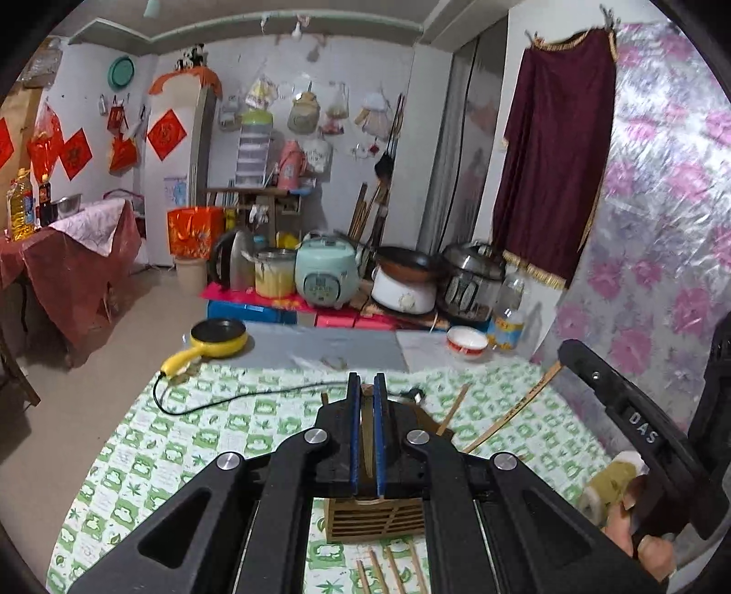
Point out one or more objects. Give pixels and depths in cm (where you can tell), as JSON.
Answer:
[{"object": "floral-covered wall", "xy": [663, 229]}, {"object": "plastic bottle", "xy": [510, 311], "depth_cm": 76.1}, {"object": "yellow electric pan", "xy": [219, 338], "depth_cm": 60.7}, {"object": "flat wooden utensil", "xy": [367, 439]}, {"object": "black cord", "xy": [222, 401]}, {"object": "slatted wooden utensil holder", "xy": [375, 519], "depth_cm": 24.4}]

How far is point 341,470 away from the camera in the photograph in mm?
68

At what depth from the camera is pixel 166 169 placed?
1.618 metres

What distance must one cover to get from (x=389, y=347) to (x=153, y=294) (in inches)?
74.67

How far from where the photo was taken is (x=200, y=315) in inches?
60.25

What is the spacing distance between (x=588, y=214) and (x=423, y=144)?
67.44 inches

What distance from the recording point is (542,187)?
0.773 meters

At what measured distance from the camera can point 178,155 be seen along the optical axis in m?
1.584

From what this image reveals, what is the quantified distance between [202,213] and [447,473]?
1.986 m

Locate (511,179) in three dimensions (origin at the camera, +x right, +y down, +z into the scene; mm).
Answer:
(563, -513, 903)

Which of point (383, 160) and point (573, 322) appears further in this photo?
point (383, 160)

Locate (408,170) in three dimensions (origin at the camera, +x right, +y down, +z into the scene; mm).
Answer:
(321, -1102, 1997)

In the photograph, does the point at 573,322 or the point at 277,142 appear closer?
the point at 573,322

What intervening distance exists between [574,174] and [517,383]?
62.4 cm

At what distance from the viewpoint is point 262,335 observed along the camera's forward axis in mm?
742

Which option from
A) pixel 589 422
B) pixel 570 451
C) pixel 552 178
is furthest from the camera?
pixel 552 178

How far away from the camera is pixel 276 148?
1936 millimetres

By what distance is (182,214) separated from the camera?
1.531 metres
